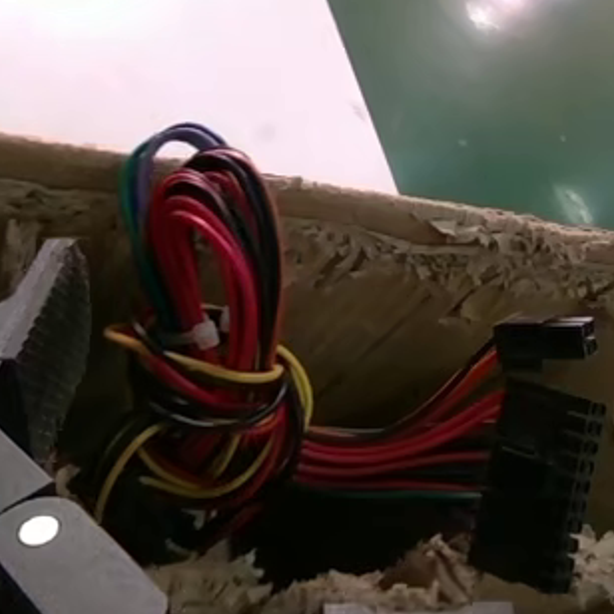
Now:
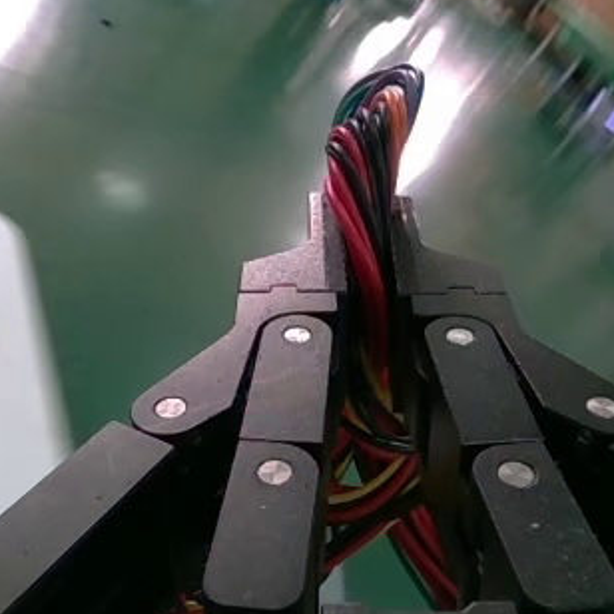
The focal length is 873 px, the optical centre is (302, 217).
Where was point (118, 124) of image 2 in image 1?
out of view
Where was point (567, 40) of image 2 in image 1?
out of view
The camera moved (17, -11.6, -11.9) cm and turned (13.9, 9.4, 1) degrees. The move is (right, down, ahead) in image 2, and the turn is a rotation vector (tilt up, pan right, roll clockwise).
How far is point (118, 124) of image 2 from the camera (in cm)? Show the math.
In image 1: out of view, so can't triangulate
Depth by eye: about 268.8 cm
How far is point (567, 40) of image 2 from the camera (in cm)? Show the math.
In image 1: out of view, so can't triangulate
Depth by eye: about 715.3 cm
